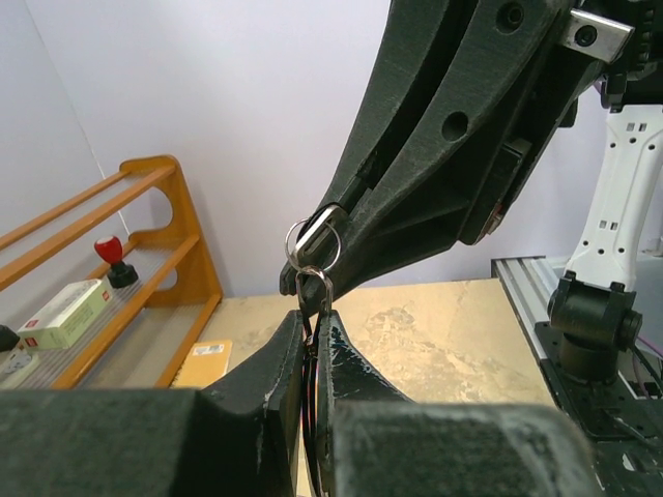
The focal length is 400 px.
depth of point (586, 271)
446mm

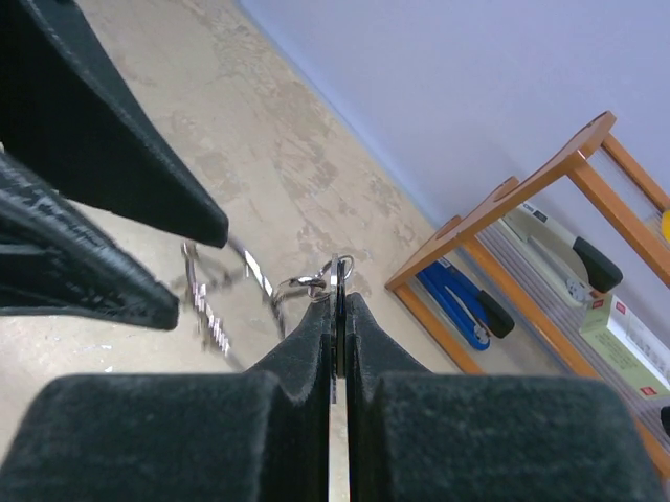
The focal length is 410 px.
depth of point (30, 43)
103mm

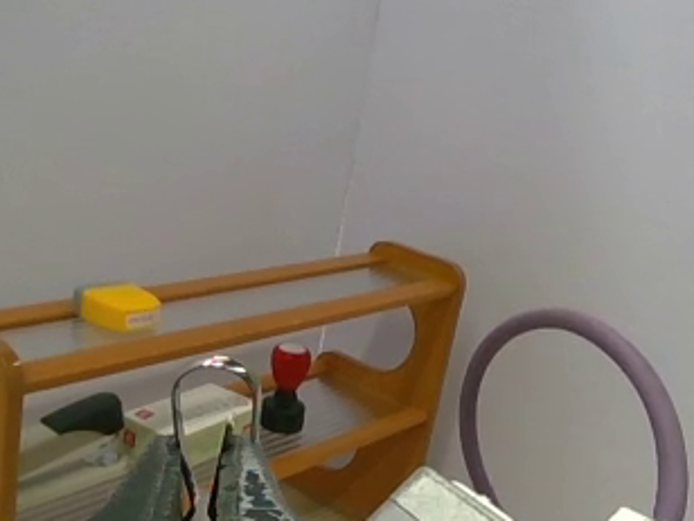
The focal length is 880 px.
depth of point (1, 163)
653mm

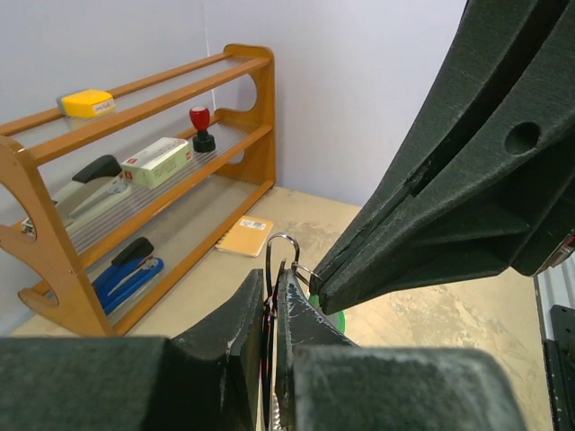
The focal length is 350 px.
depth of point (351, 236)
120mm

